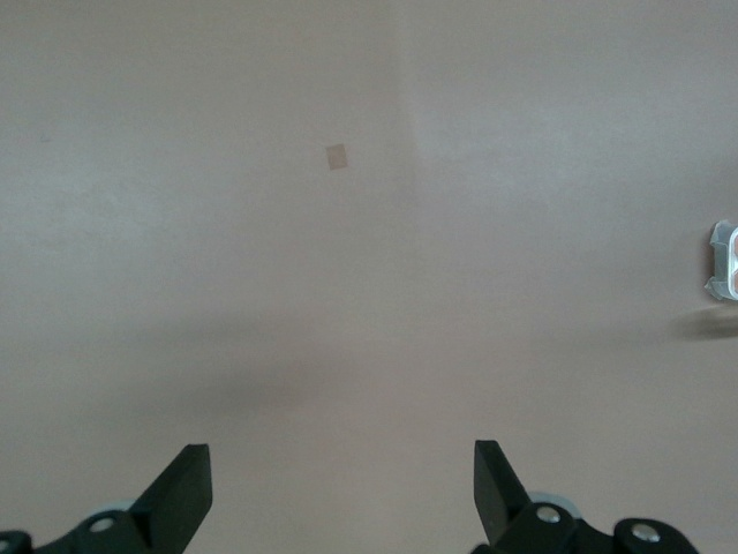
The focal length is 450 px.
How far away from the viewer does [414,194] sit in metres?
0.572

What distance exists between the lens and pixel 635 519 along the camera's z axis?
0.102 metres

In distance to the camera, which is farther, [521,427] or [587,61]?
[521,427]

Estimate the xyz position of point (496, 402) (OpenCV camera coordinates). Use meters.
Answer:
(0.168, 0.163, 0.606)

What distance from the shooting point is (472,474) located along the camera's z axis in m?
0.618

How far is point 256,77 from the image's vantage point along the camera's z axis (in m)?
0.554

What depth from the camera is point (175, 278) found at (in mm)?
585

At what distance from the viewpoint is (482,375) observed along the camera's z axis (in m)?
0.601

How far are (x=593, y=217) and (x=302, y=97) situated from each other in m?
0.402

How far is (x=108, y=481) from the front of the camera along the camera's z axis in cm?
61.8

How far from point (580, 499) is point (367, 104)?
61.0cm

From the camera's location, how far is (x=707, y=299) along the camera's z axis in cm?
58.9

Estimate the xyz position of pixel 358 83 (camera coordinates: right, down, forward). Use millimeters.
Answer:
(-18, -247, 556)

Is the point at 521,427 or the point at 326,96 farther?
the point at 521,427

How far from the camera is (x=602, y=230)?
0.578 meters

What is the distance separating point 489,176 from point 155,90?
1.427 ft

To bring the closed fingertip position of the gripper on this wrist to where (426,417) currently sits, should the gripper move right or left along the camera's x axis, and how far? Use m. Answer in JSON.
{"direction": "right", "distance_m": 0.083}

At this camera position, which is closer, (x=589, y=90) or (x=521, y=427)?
(x=589, y=90)

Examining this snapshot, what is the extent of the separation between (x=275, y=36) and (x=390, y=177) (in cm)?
22.3

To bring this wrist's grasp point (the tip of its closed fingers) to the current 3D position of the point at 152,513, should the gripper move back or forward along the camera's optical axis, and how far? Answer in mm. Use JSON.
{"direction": "back", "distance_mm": 50}

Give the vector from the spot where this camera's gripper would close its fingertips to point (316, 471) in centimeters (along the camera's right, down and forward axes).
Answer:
(-6.7, 20.0, 45.3)

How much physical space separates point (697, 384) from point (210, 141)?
0.723 m

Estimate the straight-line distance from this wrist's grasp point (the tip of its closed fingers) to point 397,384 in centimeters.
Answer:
44.7

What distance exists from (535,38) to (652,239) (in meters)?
0.297

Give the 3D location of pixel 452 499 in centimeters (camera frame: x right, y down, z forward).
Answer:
(11.2, 30.4, 62.2)
